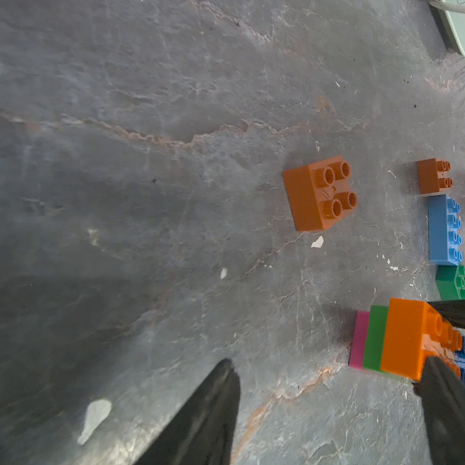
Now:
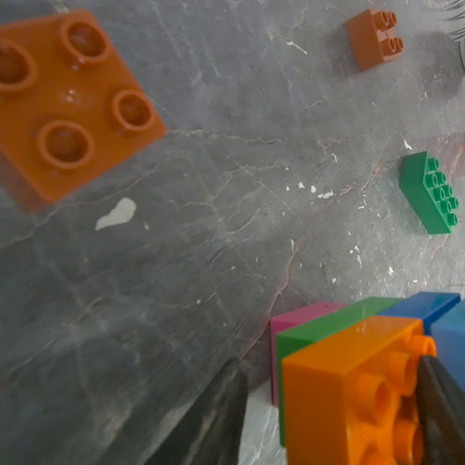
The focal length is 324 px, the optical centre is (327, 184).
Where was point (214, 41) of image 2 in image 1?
[360, 166]
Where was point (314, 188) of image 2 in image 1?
[389, 261]
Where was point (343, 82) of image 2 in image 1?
[411, 198]
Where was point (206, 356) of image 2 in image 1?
[333, 334]
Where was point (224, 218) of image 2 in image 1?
[350, 261]
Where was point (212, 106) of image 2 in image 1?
hidden
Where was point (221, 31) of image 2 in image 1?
[363, 161]
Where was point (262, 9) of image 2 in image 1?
[380, 151]
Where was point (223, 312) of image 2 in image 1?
[343, 314]
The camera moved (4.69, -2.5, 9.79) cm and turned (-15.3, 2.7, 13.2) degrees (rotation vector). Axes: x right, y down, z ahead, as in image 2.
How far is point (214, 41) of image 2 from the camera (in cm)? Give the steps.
Match in image 1: (360, 166)
Lens distortion: small, but non-square pixels can throw off triangulation
Depth by eye ≈ 12.7 cm
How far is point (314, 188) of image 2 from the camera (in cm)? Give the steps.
Match in image 1: (389, 261)
Lens distortion: small
Corrected for the turn = (389, 261) rotated by (15.3, -2.7, -13.2) degrees = (378, 160)
Shift in x = 378 − 314 = 64 px
Pixels from centre = 378 − 327 = 51 px
Depth = (focal length × move right − pixels from centre × move ahead) / shift = (324 × 4.69 − 51 × 9.79) / 64 = (1519.56 − 499.29) / 64 = 1020.27 / 64 = 15.9 cm
